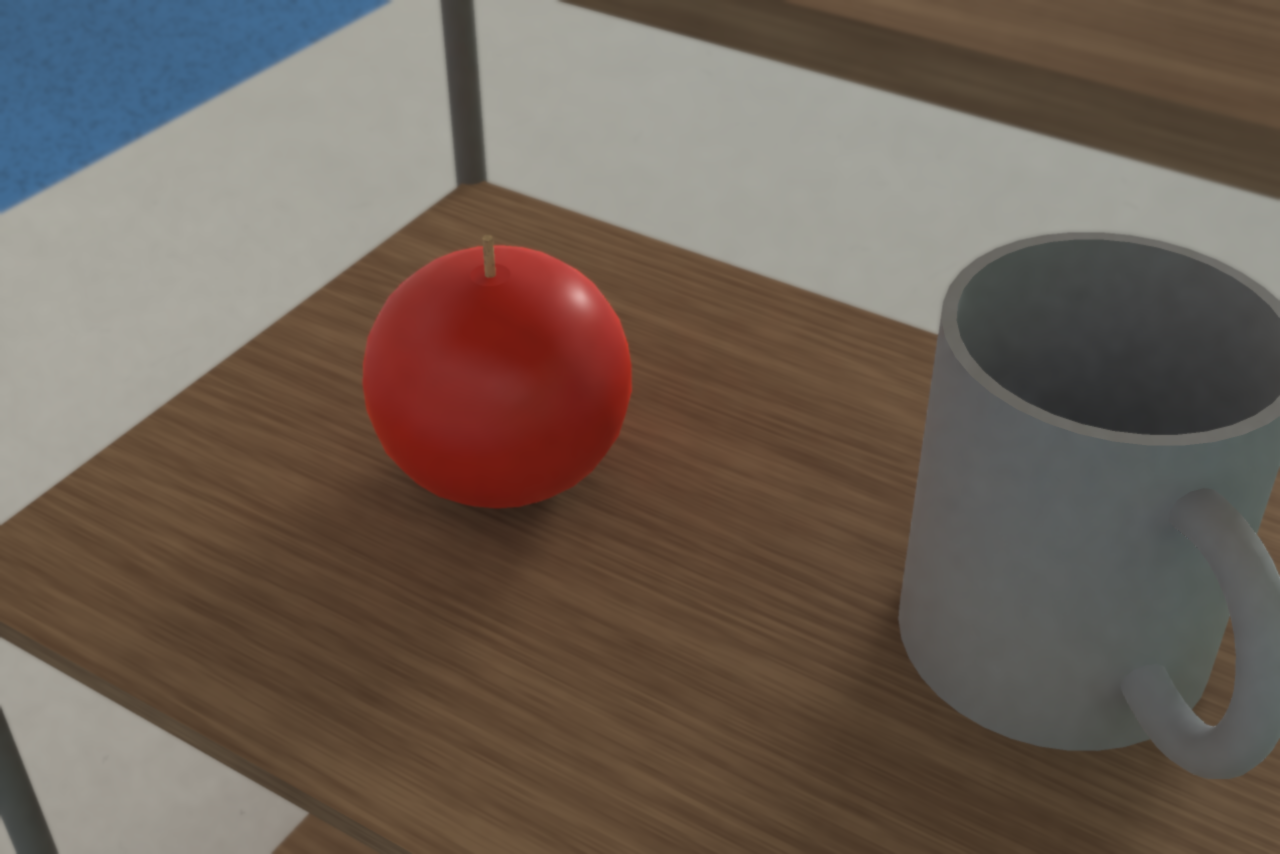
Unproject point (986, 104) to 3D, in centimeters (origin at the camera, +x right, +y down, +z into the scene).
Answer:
(3.4, -3.2, 16.0)

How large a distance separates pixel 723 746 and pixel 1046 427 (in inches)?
4.01

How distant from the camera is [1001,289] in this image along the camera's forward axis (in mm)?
342

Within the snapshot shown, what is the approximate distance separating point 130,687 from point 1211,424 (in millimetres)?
244

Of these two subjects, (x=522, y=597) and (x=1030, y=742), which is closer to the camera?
(x=1030, y=742)

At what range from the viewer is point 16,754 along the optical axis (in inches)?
16.75

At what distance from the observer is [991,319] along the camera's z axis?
1.133ft

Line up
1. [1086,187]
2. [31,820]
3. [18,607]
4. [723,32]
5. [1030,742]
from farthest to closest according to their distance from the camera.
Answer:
[1086,187], [31,820], [18,607], [1030,742], [723,32]

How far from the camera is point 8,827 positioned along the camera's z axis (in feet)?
1.438

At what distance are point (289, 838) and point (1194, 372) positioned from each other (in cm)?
36.3

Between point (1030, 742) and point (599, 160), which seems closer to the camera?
point (1030, 742)

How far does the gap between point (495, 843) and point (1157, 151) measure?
21.9 cm

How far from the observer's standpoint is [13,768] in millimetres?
425

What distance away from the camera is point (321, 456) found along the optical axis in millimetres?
418

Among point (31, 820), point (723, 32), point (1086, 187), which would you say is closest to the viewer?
point (723, 32)

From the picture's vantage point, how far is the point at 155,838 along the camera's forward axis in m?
0.575

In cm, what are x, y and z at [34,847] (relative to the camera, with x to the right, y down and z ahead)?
(-16.7, 11.6, 44.4)

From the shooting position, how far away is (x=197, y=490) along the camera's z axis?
1.338 feet

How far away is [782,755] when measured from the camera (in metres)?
0.342

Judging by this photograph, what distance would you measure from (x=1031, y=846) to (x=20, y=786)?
0.267 metres

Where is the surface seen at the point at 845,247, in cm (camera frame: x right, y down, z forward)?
(11.1, -9.7, 86.6)

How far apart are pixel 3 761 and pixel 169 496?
86 millimetres

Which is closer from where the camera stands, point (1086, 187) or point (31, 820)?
point (31, 820)
